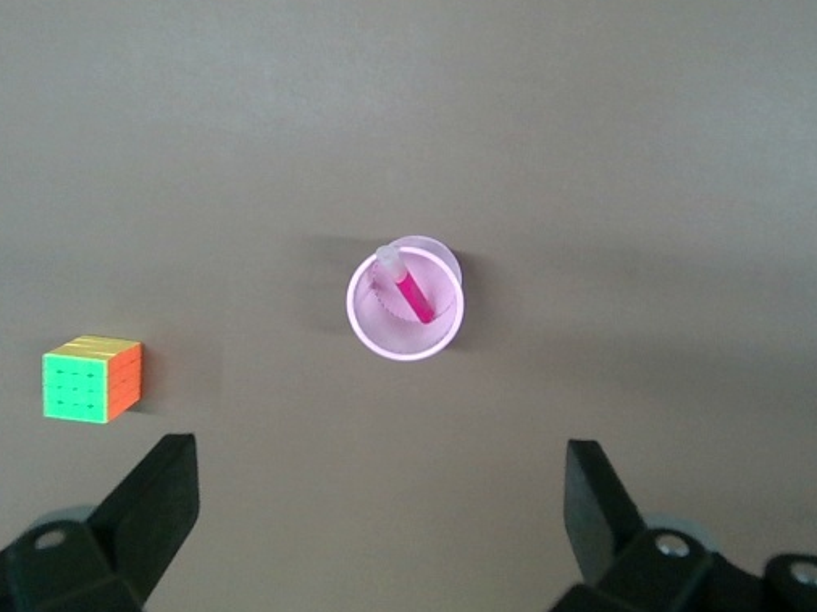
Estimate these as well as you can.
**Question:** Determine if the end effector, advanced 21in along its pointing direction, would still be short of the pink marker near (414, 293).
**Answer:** No.

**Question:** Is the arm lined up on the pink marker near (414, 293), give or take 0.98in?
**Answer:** Yes.

